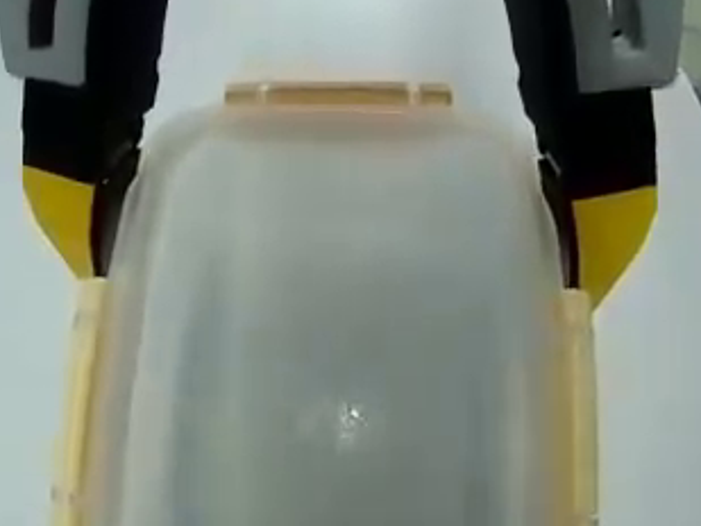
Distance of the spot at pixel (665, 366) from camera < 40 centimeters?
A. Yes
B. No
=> A
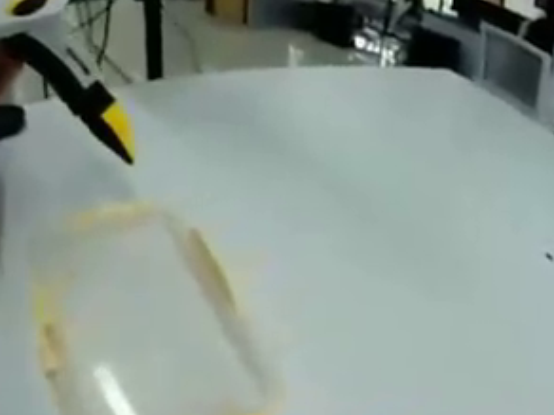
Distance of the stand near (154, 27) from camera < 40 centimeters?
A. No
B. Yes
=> A
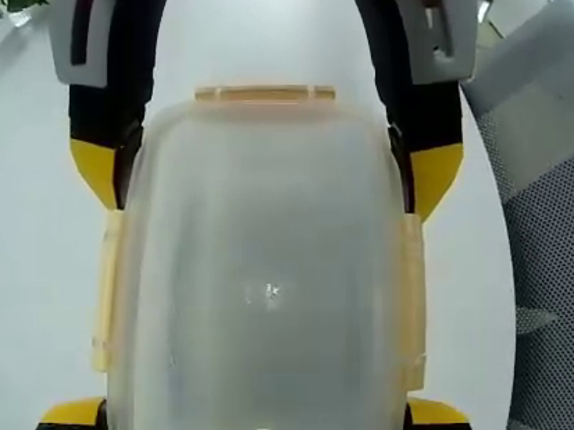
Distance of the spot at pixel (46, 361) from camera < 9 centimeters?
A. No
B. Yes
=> A
